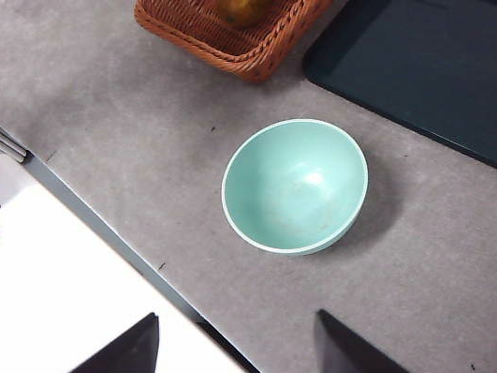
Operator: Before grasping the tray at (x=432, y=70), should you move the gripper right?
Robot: yes
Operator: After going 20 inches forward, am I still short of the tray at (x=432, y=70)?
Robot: no
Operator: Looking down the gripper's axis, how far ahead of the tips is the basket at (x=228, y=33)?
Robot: 427 millimetres
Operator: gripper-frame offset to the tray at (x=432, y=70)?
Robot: right 184 millimetres, up 62 millimetres, forward 315 millimetres
